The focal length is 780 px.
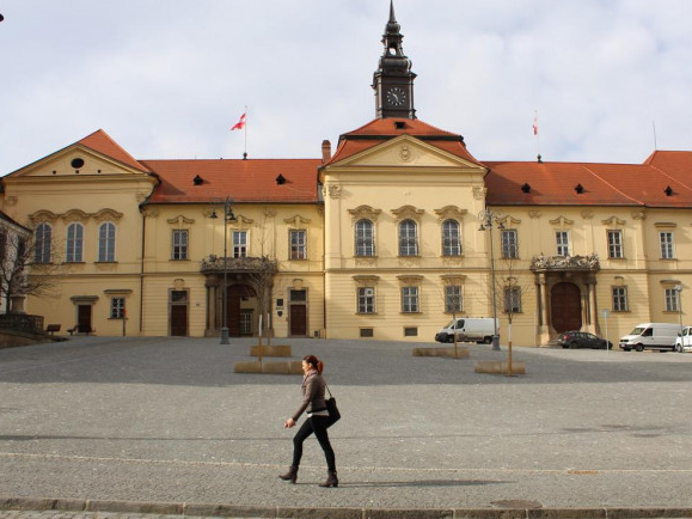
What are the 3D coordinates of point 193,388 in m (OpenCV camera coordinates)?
(-3.64, 3.06, 18.67)

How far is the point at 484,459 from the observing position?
11293 mm

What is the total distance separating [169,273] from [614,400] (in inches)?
1417

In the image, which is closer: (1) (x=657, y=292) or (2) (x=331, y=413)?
(2) (x=331, y=413)

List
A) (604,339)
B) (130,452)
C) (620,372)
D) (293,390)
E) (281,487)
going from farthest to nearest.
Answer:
(604,339) → (620,372) → (293,390) → (130,452) → (281,487)

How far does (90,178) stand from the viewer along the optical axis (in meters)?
50.2

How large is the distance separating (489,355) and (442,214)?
19.4 meters

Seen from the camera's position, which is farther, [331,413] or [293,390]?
[293,390]

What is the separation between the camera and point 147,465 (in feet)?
34.1

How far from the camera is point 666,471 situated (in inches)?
414

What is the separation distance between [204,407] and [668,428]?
29.2 ft

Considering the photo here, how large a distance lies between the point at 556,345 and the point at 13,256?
31958 mm

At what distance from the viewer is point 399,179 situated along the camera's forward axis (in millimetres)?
49519

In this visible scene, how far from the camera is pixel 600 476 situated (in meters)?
10.1

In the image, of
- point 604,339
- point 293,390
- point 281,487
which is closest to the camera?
point 281,487

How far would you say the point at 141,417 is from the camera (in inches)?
565

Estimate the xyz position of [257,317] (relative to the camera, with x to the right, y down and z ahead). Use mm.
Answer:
(-5652, 3707, 49983)

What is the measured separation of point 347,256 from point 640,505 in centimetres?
4022

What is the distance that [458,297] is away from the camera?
48.4 meters

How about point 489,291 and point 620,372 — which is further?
point 489,291

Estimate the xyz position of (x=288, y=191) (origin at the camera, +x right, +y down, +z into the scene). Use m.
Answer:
(-3.78, -4.46, 51.50)

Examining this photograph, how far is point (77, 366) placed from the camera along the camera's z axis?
22670 mm

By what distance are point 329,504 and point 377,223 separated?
40903 mm
